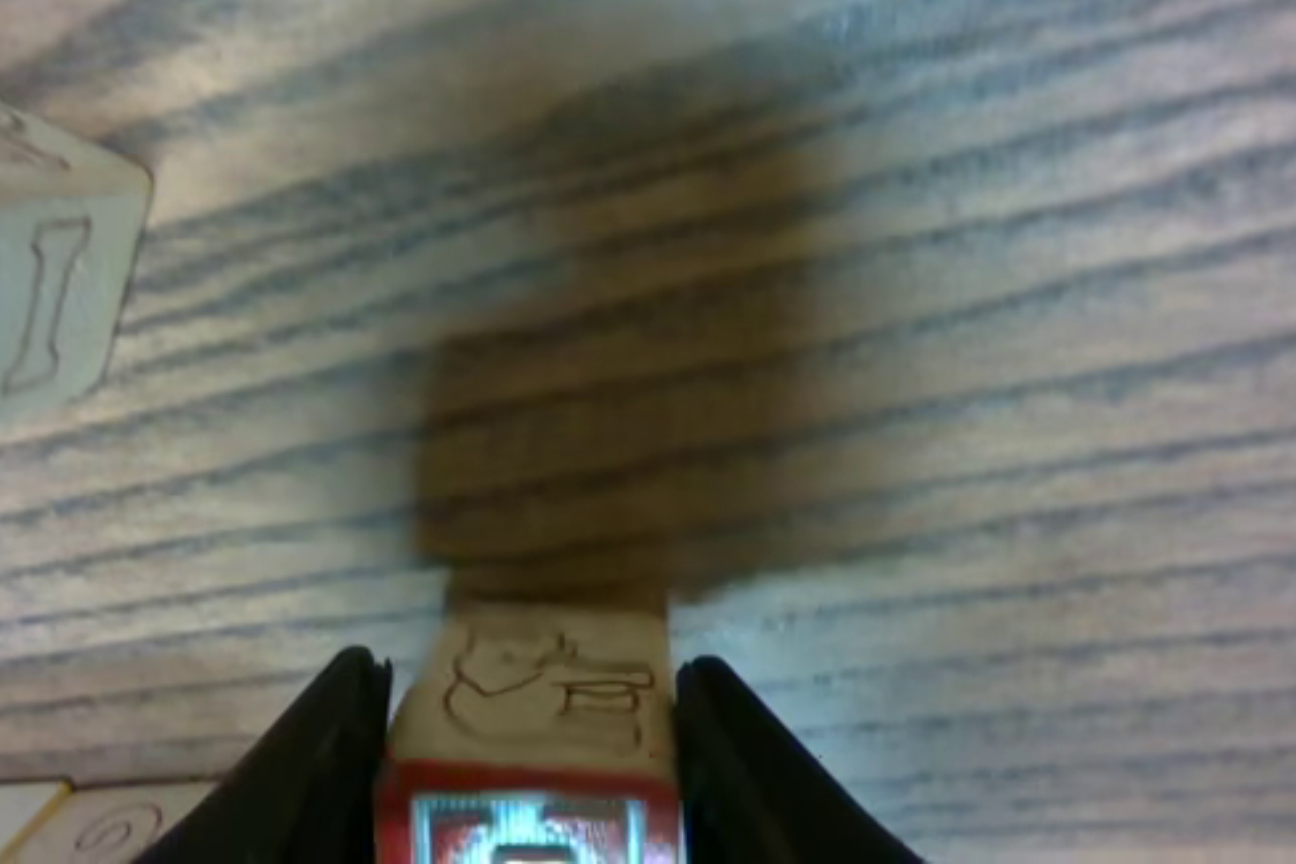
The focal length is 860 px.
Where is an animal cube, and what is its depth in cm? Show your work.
Pixel: (531, 748)
Endpoints: (390, 735), (671, 735)
Size in pixels = 671 - 390 = 281 px
True size: about 2.6 cm
Distance from the camera = focal length * true size / size in pixels = 860 * 2.6 / 281 = 8.0 cm
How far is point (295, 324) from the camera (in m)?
0.11
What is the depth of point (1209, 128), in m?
0.09
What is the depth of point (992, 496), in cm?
10.0
